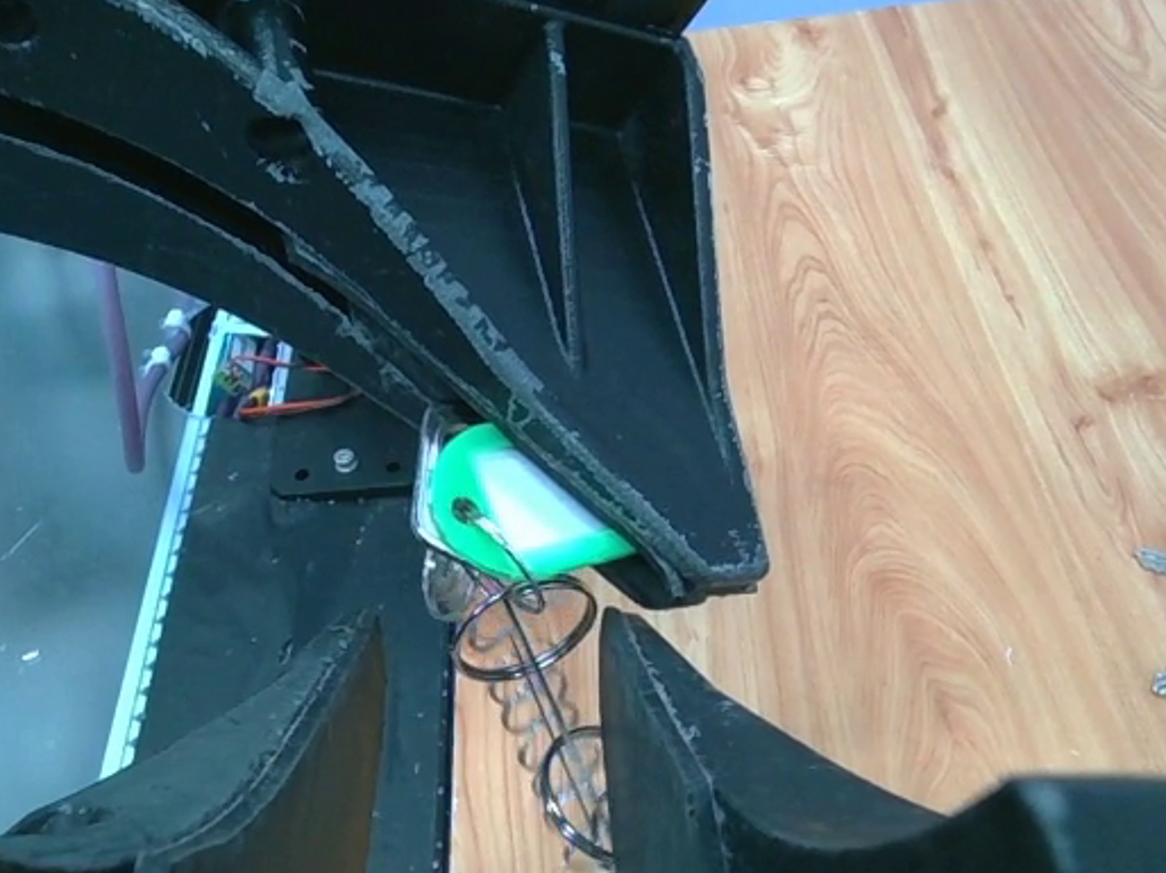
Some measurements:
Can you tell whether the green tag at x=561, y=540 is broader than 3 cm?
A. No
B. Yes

A

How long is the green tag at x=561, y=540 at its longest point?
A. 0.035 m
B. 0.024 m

B

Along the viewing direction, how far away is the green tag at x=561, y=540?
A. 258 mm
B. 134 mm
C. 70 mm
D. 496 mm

B

